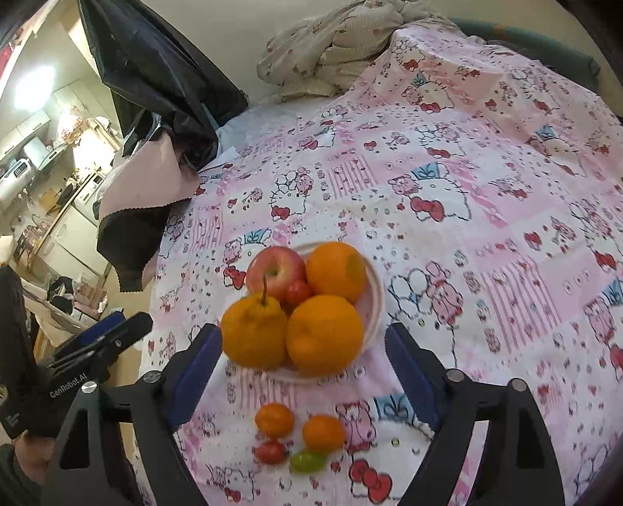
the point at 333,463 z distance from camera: 19.1 cm
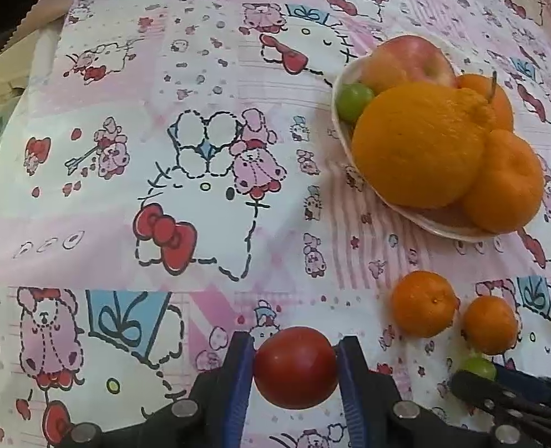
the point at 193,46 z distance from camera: 27.7 cm
